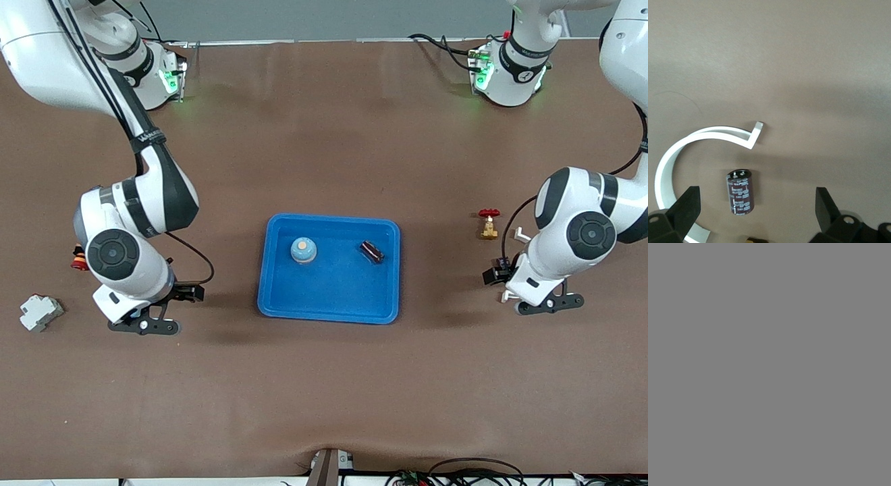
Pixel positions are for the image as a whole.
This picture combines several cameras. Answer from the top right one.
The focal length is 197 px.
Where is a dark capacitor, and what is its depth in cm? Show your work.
Position in the image: (741, 192)
Edges: (738, 169), (742, 214)
Apparent size = √((742 - 738)² + (214 - 169)²) = 45 px
Physical size ≈ 5.3 cm
Depth = focal length · physical size / apparent size = 197 · 5.3 / 45 = 23.2 cm
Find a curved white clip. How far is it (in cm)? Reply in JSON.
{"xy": [665, 174], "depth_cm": 24.3}
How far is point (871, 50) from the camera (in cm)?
20.6
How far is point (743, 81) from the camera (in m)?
0.22
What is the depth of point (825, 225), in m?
0.12
